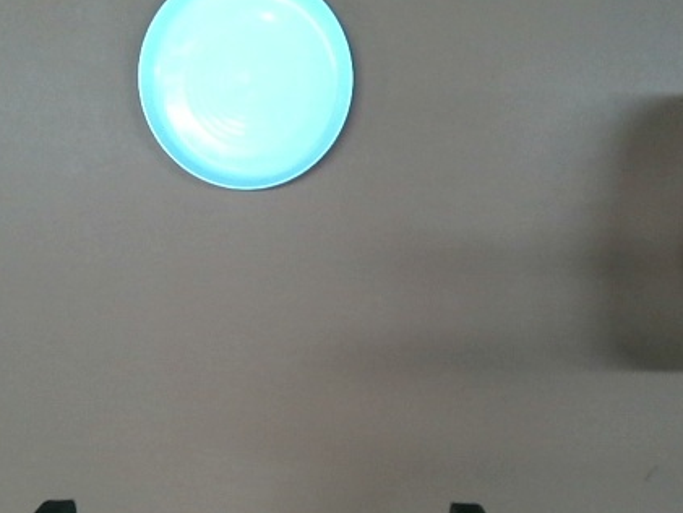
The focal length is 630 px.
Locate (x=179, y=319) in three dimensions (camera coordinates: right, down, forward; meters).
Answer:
(-0.155, 0.060, 0.591)

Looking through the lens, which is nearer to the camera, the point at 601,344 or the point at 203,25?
the point at 203,25

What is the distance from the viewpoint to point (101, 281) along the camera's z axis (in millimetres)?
582

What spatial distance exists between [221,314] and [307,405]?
0.403ft

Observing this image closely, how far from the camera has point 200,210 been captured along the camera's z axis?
1.903ft

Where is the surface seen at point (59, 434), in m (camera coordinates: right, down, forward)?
(-0.281, 0.177, 0.598)

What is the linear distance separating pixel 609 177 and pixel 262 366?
0.368m

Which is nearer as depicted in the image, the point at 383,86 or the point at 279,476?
the point at 383,86

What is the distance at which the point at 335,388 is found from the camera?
1.996 ft

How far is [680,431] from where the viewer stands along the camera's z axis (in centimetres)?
63.4

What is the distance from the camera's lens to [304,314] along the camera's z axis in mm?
597

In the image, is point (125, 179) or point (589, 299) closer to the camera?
point (125, 179)

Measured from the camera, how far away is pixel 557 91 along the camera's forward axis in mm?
585

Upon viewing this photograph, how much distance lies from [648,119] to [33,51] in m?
0.555

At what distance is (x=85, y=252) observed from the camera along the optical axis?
578 millimetres

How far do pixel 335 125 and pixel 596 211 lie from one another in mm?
255

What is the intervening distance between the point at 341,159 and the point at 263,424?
26.6 centimetres

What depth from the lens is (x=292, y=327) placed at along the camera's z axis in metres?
0.598

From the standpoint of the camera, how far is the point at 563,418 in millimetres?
625

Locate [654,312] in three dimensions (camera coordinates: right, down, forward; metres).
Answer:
(0.299, 0.054, 0.616)

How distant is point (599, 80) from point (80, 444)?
0.599m
